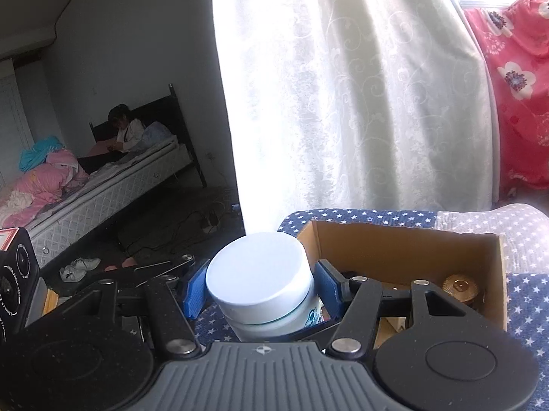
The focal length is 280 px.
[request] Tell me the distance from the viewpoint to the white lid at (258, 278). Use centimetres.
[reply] 10.3 cm.
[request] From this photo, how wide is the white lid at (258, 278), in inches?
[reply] It measures about 1.5 in.
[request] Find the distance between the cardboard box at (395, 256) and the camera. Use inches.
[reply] Depth: 15.2 in.
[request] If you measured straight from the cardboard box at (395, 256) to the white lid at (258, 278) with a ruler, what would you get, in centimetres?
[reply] Around 35.1 cm, point to point.
